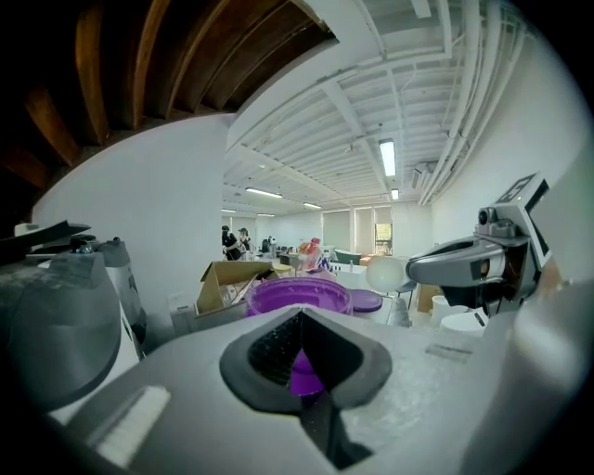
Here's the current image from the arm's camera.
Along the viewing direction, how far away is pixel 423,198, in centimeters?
304.5 cm
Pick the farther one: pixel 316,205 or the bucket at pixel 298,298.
pixel 316,205
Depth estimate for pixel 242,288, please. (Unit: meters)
0.885 m
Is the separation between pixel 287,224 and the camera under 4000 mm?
no
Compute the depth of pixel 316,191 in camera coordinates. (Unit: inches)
164.1 in
